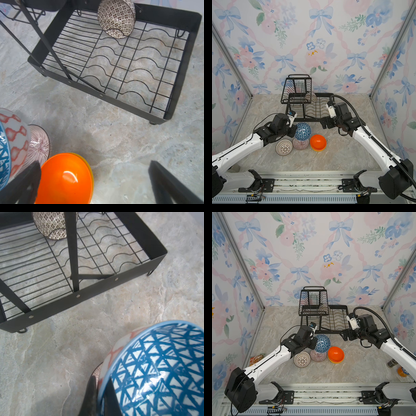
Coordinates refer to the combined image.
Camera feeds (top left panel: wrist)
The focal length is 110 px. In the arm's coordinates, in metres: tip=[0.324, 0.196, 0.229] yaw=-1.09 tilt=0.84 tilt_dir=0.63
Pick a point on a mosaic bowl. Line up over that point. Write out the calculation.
Mosaic bowl: pixel (116, 18)
Where the gripper would land: (107, 153)
Offset right in the image ≈ 0.048 m
Offset up in the image ≈ 0.382 m
Image right, in the arm's axes = (cos(yaw), sin(yaw)) = (cos(-1.09), sin(-1.09)) = (0.462, -0.887)
Image up, in the arm's axes = (-sin(yaw), cos(yaw)) = (0.887, 0.462)
Move = offset right × image right + offset up × image up = 0.048 × (0.462, -0.887) + 0.382 × (0.887, 0.462) = (0.361, 0.134) m
Goal = tip + move = (0.324, 0.196) + (0.361, 0.134) = (0.685, 0.330) m
Distance to move = √(0.361² + 0.134²) = 0.385 m
Already lined up (within 0.02 m)? 0.385 ≥ 0.02, so no
